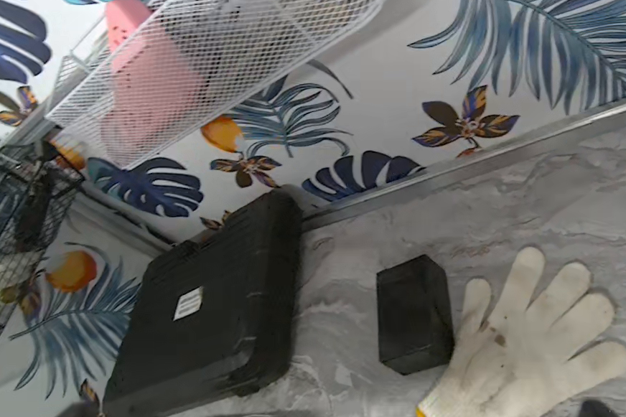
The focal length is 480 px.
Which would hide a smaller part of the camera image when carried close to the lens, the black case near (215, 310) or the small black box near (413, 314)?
The small black box

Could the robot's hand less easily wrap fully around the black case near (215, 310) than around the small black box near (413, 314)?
Yes

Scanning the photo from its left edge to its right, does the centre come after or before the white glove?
Before

